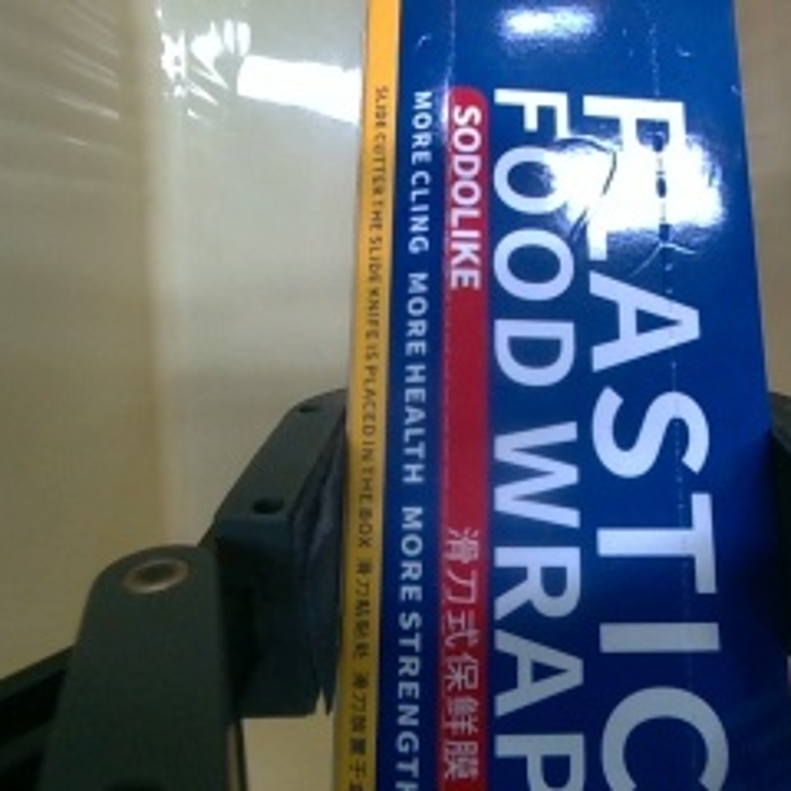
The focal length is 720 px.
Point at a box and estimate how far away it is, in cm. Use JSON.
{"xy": [565, 654], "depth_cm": 8.2}
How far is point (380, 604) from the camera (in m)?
0.082
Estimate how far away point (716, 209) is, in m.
0.094
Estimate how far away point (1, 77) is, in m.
0.138
